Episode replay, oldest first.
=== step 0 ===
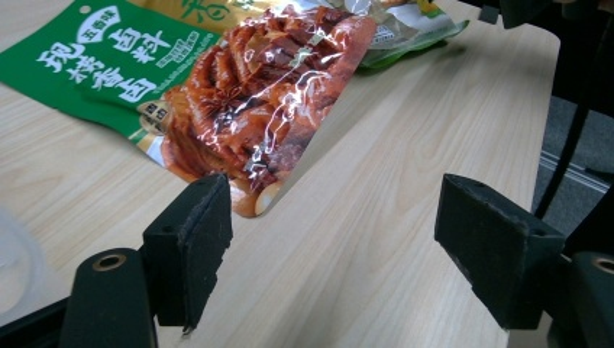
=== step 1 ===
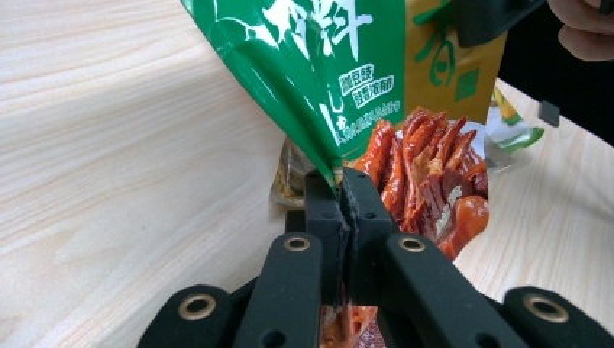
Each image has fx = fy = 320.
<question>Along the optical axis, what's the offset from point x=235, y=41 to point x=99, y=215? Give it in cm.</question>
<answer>Approx. 7.2cm.</answer>
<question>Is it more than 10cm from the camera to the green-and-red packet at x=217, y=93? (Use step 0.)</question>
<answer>Yes.</answer>
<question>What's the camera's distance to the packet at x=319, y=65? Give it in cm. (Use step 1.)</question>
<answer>Approx. 9.3cm.</answer>
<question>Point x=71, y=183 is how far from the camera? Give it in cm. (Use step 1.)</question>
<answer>Approx. 15.6cm.</answer>
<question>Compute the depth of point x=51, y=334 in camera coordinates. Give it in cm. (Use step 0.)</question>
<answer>Approx. 5.8cm.</answer>
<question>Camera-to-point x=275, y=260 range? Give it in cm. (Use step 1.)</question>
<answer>Approx. 6.6cm.</answer>
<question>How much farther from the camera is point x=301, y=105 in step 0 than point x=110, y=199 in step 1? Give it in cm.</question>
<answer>4.2cm.</answer>
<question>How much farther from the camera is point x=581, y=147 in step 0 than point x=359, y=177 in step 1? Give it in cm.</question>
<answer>111.3cm.</answer>
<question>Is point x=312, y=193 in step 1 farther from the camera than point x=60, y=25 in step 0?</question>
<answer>No.</answer>
